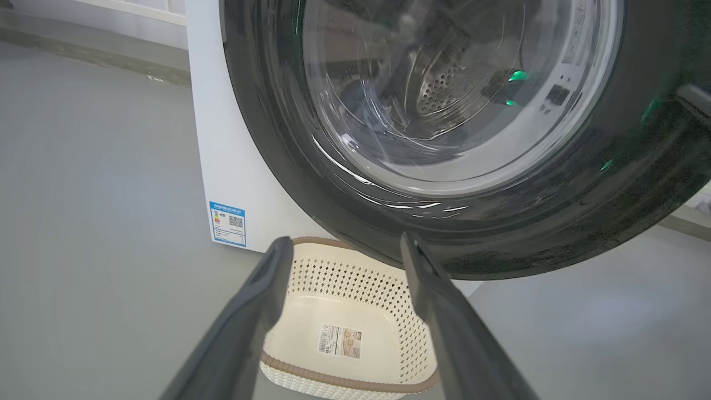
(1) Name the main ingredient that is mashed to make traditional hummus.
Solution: Chickpeas
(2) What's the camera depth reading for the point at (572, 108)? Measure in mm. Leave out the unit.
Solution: 342
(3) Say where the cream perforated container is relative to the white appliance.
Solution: It is on the floor next to the appliance, by its open round door.
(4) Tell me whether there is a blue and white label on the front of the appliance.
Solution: Yes, there is.
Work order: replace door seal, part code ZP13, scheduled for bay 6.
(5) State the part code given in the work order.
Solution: The part code is ZP13.
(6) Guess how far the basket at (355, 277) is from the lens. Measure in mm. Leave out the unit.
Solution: 507
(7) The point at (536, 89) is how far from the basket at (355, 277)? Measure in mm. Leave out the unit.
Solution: 408
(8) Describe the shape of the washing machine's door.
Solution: The door is round.
